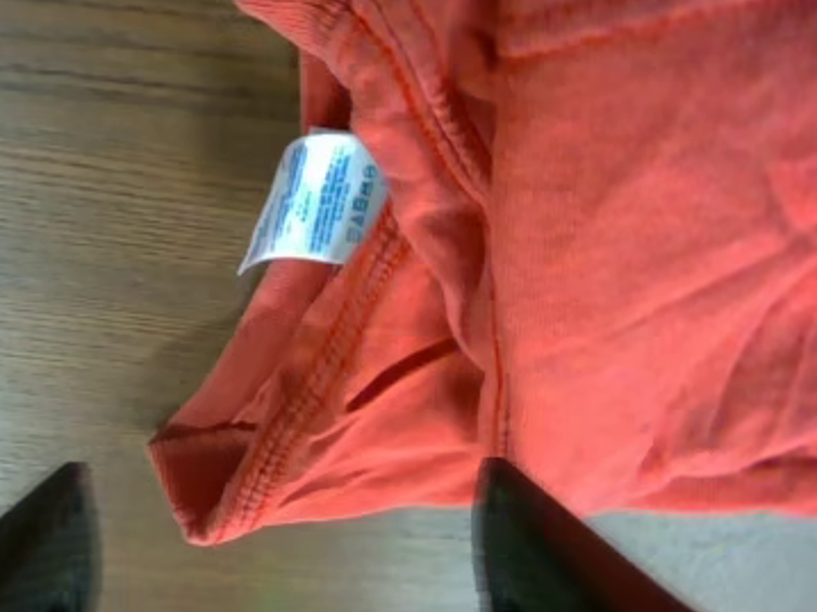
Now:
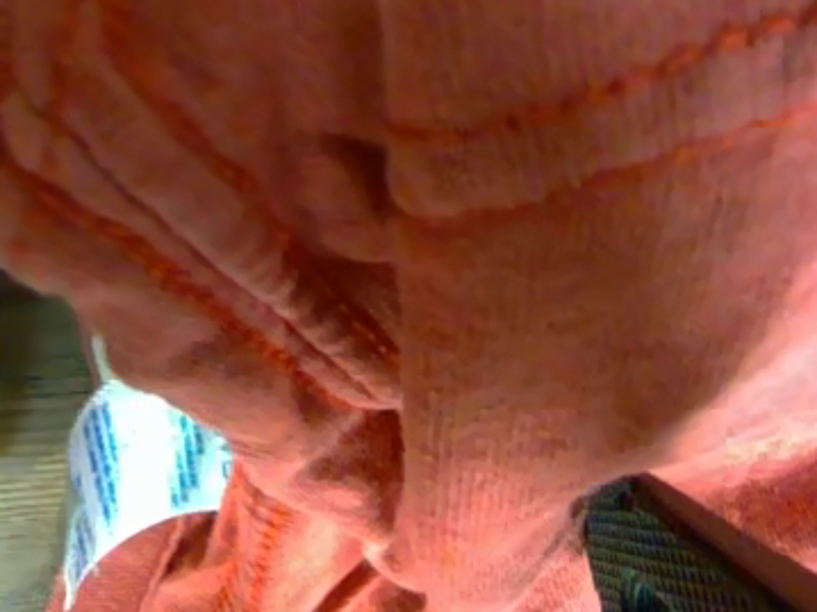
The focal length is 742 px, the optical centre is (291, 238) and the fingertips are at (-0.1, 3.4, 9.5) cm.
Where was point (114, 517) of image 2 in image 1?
[279, 234]
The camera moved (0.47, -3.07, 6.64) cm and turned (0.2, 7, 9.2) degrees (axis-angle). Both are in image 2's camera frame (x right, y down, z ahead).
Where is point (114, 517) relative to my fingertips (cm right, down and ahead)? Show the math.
In image 1: (279, 234)
Lens distortion: small
Corrected for the turn = (279, 234) rotated by (-0.2, -7, -9.2) degrees = (188, 246)
Shift in y = 246 - 517 = -271 px
Pixels from centre = 246 - 238 = 8 px
Depth = (focal length * move down - pixels from centre * move ahead) / shift = (742 * (-3.07) - 8 * 6.64) / (-271) = (-2277.94 - 53.12) / (-271) = -2331.06 / (-271) = 8.6 cm
Right of the camera = (x - centre x) * depth / focal length = (114 - 291) * 8.6 / 742 = -2.1 cm
Down from the camera = (y - centre y) * depth / focal length = (517 - 238) * 8.6 / 742 = 3.2 cm
From the fingertips = (right, down, depth) - fingertips = (-2.1, 3.2, 8.6) - (-0.1, 3.4, 9.5) = (-2.0, -0.2, -0.9) cm
If I closed now, would that point be between the fingertips? yes
